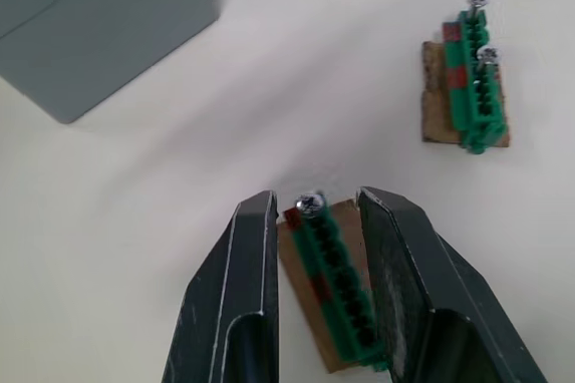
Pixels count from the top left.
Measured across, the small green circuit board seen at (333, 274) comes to 1.3 cm.
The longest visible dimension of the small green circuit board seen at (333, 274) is 4.5 cm.
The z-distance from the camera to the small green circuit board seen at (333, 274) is 10.1 cm.
